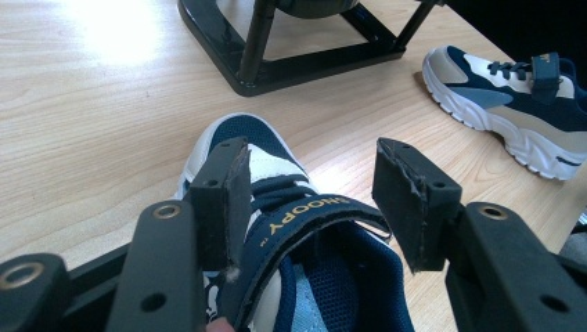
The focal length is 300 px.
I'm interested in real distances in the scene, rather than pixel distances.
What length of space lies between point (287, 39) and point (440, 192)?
1.051ft

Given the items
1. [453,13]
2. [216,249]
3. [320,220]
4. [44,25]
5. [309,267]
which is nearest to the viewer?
[216,249]

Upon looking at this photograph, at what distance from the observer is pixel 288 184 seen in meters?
0.166

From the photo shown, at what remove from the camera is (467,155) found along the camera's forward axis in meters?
0.341

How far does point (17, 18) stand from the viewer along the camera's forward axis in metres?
0.245

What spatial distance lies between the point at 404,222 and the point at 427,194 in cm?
1.5

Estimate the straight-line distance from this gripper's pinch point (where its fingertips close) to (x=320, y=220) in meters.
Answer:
0.021

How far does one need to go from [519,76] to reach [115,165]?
41.4 cm

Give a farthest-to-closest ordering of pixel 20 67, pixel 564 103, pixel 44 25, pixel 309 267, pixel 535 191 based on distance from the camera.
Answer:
pixel 535 191
pixel 564 103
pixel 44 25
pixel 20 67
pixel 309 267

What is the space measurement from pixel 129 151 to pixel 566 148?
435 millimetres

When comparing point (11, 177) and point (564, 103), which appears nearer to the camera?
point (11, 177)

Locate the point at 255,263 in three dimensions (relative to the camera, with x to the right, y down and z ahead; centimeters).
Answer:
(-1.4, 3.6, 10.9)

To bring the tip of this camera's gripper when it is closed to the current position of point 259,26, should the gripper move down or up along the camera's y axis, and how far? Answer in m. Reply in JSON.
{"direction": "up", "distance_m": 0.109}

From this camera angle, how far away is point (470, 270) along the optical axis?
0.068 metres

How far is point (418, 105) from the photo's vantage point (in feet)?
1.198

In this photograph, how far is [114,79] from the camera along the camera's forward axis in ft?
0.794

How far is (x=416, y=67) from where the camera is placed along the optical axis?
418 millimetres

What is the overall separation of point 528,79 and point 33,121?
18.27 inches

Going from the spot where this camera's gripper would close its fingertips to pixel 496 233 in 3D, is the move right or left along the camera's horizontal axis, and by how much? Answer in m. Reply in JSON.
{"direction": "right", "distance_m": 0.033}

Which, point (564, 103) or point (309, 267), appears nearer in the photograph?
point (309, 267)

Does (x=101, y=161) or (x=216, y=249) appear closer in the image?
(x=216, y=249)

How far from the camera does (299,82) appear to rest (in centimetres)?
31.1

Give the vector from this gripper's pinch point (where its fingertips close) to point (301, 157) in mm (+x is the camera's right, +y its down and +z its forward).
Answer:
(-3, -10, 149)

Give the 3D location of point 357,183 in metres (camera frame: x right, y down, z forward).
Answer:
(0.057, 0.015, 0.265)

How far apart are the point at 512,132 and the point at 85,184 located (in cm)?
43.0

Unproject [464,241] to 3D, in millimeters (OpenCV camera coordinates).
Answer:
(40, 18, 70)

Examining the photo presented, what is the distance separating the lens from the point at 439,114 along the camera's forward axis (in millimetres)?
370
